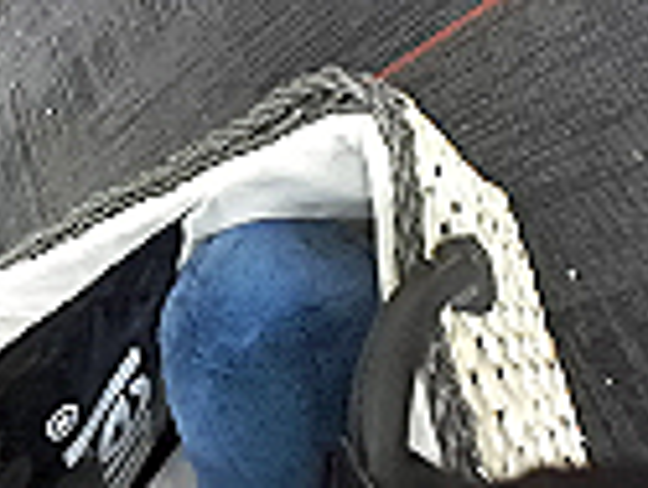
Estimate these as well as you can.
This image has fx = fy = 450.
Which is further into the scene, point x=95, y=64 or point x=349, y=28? Point x=95, y=64.
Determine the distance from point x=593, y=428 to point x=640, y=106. Roughly 233 millimetres.
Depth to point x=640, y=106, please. I'd say 335 millimetres.
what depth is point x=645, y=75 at 333 millimetres or so.
